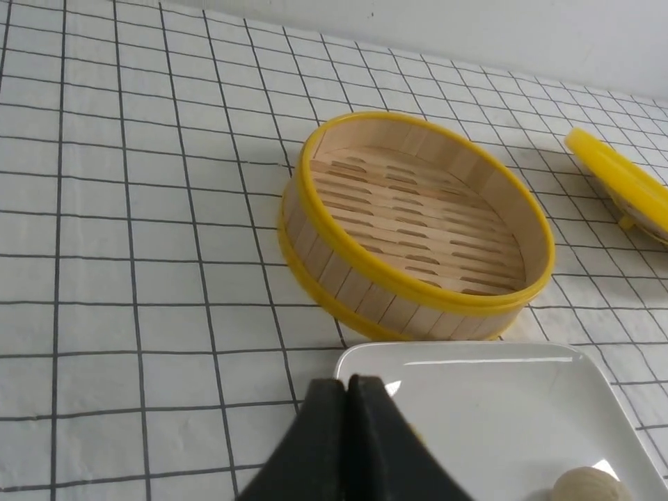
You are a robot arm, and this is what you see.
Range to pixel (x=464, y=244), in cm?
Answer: about 53.7 cm
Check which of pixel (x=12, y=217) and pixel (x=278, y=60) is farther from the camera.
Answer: pixel (x=278, y=60)
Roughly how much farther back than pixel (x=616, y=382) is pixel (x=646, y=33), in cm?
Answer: about 39.4 cm
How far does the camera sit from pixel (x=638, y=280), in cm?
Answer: about 67.0 cm
